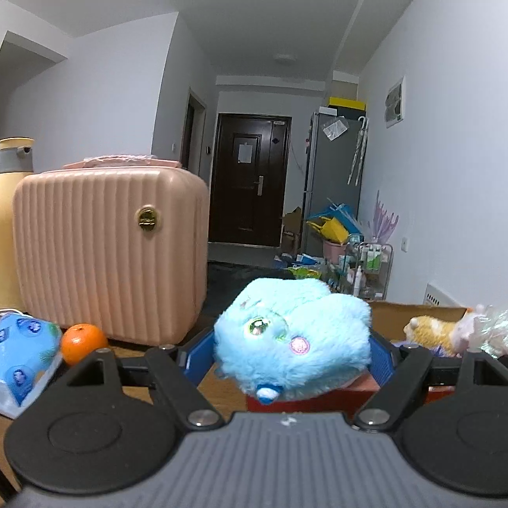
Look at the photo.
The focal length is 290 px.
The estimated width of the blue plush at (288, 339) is 2.8 in.
